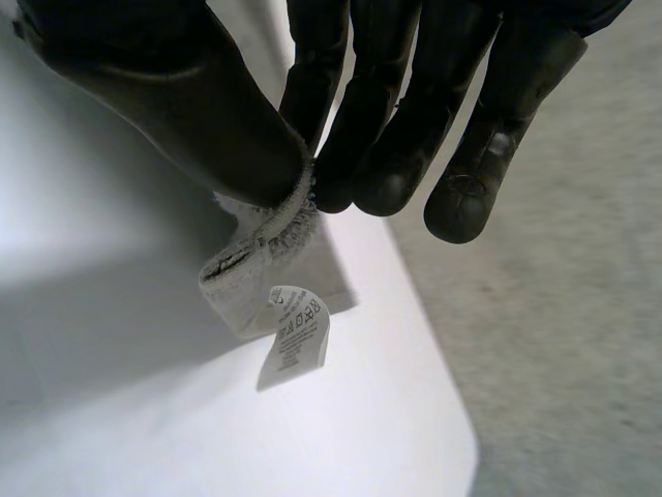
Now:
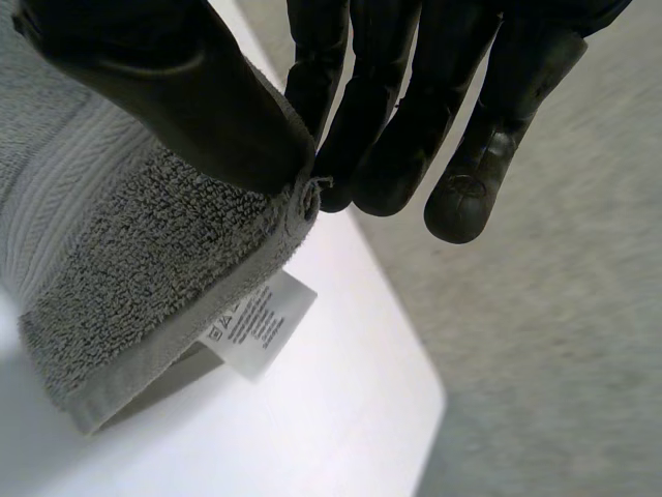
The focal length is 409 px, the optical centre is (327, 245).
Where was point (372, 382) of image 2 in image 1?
[406, 432]
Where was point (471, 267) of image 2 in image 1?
[523, 310]
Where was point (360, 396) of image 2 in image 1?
[393, 449]
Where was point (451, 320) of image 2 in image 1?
[493, 365]
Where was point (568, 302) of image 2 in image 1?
[635, 364]
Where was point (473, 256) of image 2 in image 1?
[526, 298]
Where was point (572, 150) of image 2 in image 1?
out of view
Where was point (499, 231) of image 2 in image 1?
[560, 274]
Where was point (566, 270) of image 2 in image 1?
[636, 327]
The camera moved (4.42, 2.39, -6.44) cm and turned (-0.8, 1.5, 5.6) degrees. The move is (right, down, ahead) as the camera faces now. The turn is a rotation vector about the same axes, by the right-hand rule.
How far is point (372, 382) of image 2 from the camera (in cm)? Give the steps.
Same point in image 1: (406, 432)
Lens distortion: small
With the camera's turn undone = (406, 432) rotated by (0.8, -1.5, -5.6) degrees = (412, 416)
Shift in x = 412 - 372 = 40 px
Pixels from centre = 412 - 327 = 85 px
Depth = (focal length * move right - pixels from centre * move ahead) / shift = (409 * 4.42 - 85 * (-6.44)) / 40 = (1807.78 - (-547.4)) / 40 = 2355.18 / 40 = 58.9 cm
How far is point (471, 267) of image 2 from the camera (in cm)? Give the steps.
Same point in image 1: (523, 310)
Lens distortion: small
With the camera's turn undone = (523, 310) rotated by (0.8, -1.5, -5.6) degrees = (515, 285)
Shift in x = 515 - 471 = 44 px
Pixels from centre = 515 - 327 = 188 px
Depth = (focal length * move right - pixels from centre * move ahead) / shift = (409 * 4.42 - 188 * (-6.44)) / 44 = (1807.78 - (-1210.72)) / 44 = 3018.5 / 44 = 68.6 cm
